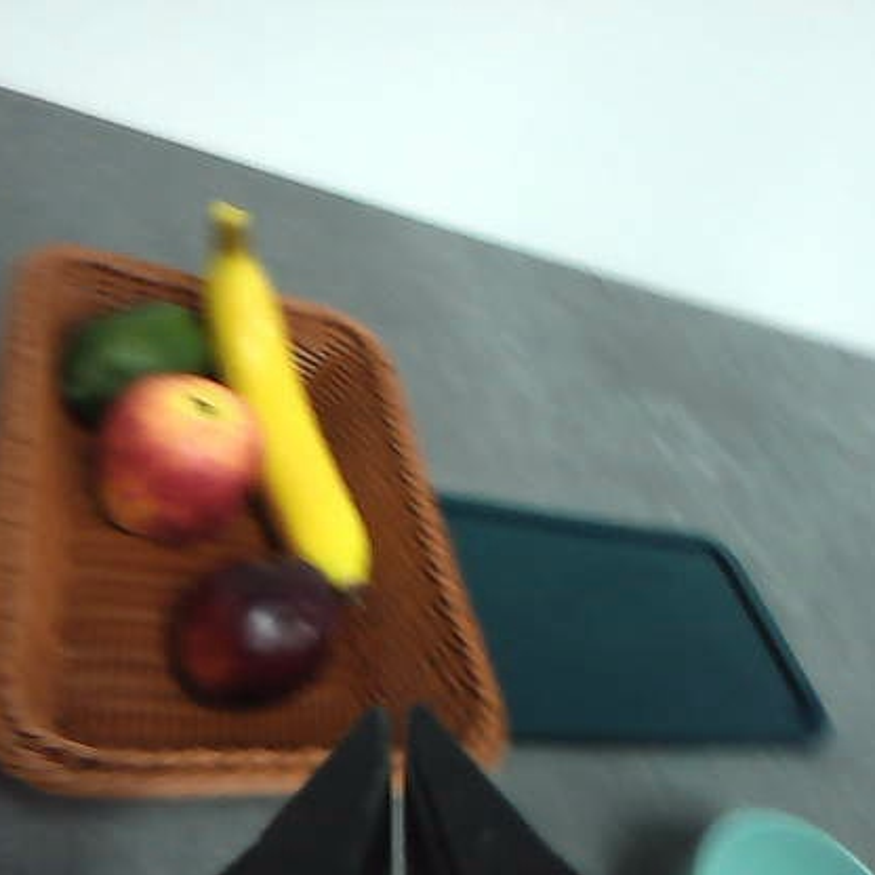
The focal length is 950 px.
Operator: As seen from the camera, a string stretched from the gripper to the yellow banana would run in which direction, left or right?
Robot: left
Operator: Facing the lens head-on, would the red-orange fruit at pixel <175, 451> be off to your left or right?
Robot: right
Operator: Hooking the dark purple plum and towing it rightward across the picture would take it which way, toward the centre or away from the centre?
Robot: toward the centre
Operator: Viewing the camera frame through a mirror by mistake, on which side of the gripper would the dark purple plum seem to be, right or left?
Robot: right
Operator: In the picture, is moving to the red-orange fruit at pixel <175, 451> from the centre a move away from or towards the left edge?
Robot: towards
